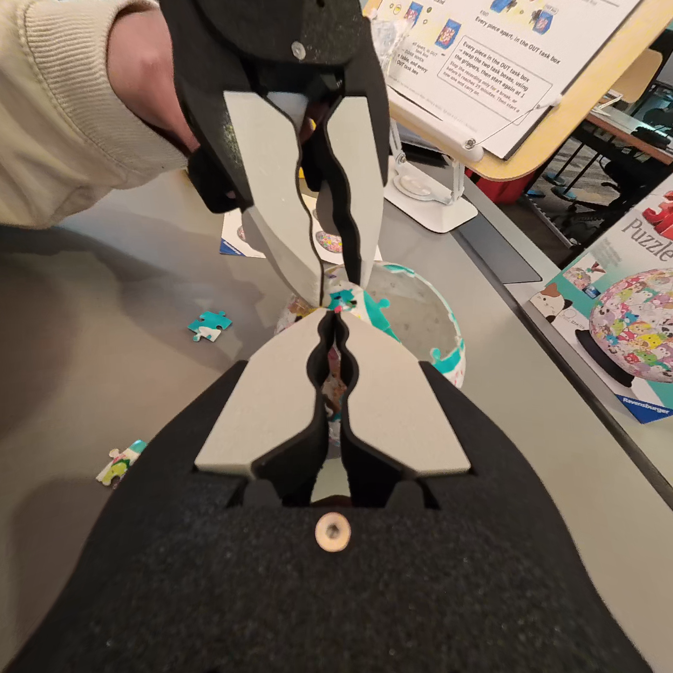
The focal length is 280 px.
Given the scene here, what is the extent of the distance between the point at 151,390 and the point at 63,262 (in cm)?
16.8

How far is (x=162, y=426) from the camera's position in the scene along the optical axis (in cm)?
20.8

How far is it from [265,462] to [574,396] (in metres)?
0.39

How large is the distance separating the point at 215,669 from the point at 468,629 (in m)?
0.03

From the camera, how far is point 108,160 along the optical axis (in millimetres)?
191

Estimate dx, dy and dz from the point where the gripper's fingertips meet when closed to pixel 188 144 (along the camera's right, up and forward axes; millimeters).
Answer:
(-78, 91, 6)

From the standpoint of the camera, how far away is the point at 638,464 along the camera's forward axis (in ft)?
0.95

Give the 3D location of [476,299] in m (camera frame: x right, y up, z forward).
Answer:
(0.191, 0.050, 0.387)

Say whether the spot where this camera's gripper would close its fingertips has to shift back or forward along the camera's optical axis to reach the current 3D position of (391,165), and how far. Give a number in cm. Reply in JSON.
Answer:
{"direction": "forward", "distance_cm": 42.2}

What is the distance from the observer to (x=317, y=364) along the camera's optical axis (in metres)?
0.10

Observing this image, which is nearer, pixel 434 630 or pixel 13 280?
pixel 434 630

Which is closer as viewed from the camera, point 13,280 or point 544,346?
point 13,280

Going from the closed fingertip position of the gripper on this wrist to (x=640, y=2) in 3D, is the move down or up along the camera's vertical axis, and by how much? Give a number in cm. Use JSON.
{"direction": "up", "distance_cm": 31.6}

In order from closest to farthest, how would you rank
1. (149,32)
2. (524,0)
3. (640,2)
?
1. (149,32)
2. (640,2)
3. (524,0)

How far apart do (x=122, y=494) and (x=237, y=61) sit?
0.14 meters

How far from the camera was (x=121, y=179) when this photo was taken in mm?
209

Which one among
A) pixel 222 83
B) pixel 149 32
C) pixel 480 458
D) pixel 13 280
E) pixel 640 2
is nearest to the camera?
pixel 480 458

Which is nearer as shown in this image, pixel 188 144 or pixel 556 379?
pixel 188 144

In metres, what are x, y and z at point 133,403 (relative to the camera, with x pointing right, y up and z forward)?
(-0.153, -0.050, 0.213)

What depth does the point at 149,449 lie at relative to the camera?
0.216 ft

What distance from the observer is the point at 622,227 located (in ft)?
1.01

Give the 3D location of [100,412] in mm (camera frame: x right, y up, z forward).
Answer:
(-170, -55, 204)

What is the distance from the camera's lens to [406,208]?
1.583ft

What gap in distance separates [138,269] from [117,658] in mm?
321

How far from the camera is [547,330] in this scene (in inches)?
15.11

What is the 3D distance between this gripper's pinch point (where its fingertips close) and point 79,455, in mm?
196

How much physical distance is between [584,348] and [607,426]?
9.9 centimetres
